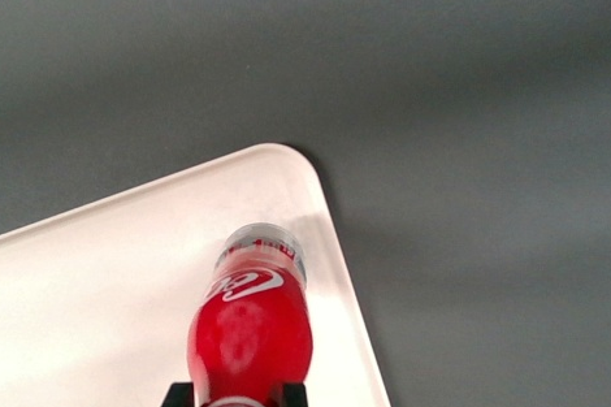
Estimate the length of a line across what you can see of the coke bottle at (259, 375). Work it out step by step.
Actual size ≈ 3.9 cm
Opposite edges: (190, 374), (305, 377)
Size in pixels = sqrt((305 - 190)^2 + (377 - 374)^2) = 115 px
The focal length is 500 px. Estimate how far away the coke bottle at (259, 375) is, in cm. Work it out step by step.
Depth = focal length * actual size / size in pixels = 500 * 3.9 / 115 = 17.0 cm
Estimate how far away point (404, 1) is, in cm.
32.1
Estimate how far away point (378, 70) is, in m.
0.329
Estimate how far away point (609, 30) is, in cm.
31.1
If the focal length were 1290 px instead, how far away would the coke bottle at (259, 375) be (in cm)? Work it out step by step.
Depth = focal length * actual size / size in pixels = 1290 * 3.9 / 115 = 43.7 cm
